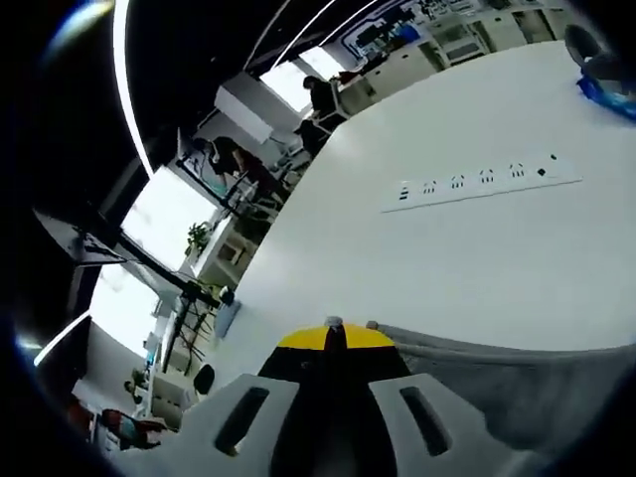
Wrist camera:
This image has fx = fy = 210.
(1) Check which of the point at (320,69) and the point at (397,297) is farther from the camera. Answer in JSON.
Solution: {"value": "point at (320,69)"}
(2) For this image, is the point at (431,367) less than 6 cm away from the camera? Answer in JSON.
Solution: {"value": false}
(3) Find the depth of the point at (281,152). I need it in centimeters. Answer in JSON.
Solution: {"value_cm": 311.5}
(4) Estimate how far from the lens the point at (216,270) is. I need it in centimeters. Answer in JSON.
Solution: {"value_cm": 203.5}
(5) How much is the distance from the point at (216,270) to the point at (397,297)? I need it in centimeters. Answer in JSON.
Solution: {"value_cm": 227.6}
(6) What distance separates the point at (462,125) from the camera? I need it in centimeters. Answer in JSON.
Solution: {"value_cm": 27.5}
